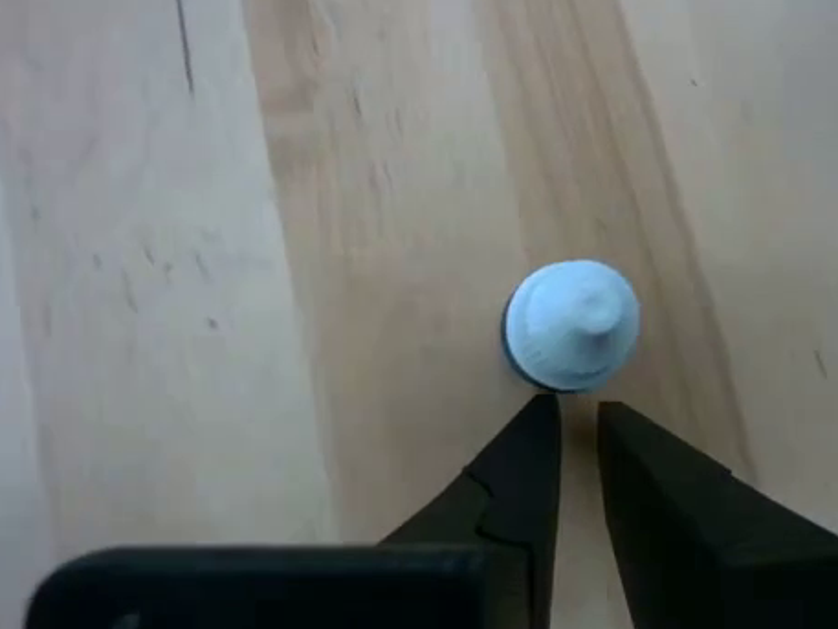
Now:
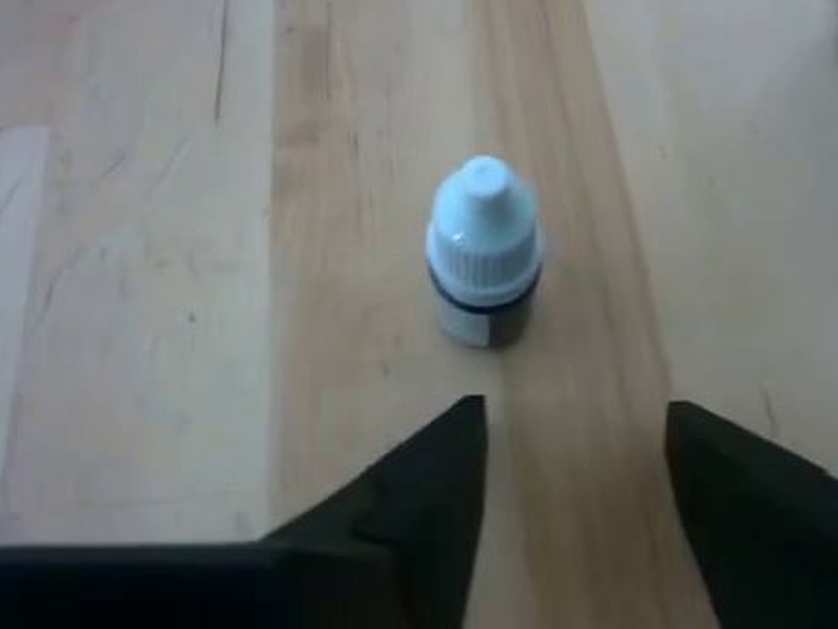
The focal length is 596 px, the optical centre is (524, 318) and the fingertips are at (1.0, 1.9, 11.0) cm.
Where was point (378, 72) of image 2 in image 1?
[367, 11]
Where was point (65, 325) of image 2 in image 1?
[72, 343]
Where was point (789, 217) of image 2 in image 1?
[824, 143]
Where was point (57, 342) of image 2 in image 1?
[70, 363]
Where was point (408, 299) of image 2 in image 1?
[443, 279]
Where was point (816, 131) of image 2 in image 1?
out of view
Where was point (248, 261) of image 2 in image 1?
[262, 254]
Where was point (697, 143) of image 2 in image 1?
[725, 64]
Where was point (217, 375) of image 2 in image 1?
[253, 382]
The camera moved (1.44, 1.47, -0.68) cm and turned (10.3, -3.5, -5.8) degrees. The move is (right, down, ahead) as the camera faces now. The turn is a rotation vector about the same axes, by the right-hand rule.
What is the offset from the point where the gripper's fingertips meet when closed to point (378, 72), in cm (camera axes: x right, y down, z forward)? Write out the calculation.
Same point in image 1: (367, 11)
Lens distortion: small
Corrected for the turn = (367, 11) rotated by (-10.3, 3.5, 5.8) degrees = (439, 128)
Parallax in x = 439 − 378 = 61 px
Pixels from centre = 439 − 524 = -85 px
Depth = (focal length × move right − pixels from centre × move ahead) ÷ parallax = (596 × 1.44 − (-85) × (-0.68)) ÷ 61 = (858.24 − 57.8) ÷ 61 = 800.44 ÷ 61 = 13.1 cm
Right of the camera = (x − centre x) × depth ÷ focal length = (378 − 524) × 13.1 ÷ 596 = -3.2 cm
Down from the camera = (y − centre y) × depth ÷ focal length = (72 − 318) × 13.1 ÷ 596 = -5.4 cm
From the fingertips = (right, down, depth) − fingertips = (-3.2, -5.4, 13.1) − (1.0, 1.9, 11.0) = (-4.2, -7.3, 2.1) cm
Would closing now pinch that exact spot? no
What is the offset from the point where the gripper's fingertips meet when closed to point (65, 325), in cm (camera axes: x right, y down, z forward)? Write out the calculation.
Same point in image 1: (72, 343)
Lens distortion: small
Corrected for the turn = (72, 343) rotated by (-10.3, 3.5, 5.8) degrees = (115, 405)
Parallax in y = 405 − 325 = 80 px
Pixels from centre = 405 − 318 = 87 px
Depth = (focal length × move down − pixels from centre × move ahead) ÷ parallax = (596 × 1.47 − 87 × (-0.68)) ÷ 80 = (876.12 − (-59.16)) ÷ 80 = 935.28 ÷ 80 = 11.7 cm
Right of the camera = (x − centre x) × depth ÷ focal length = (65 − 524) × 11.7 ÷ 596 = -9.0 cm
Down from the camera = (y − centre y) × depth ÷ focal length = (325 − 318) × 11.7 ÷ 596 = 0.1 cm
From the fingertips = (right, down, depth) − fingertips = (-9.0, 0.1, 11.7) − (1.0, 1.9, 11.0) = (-10.0, -1.8, 0.7) cm
Would closing now pinch that exact spot? no
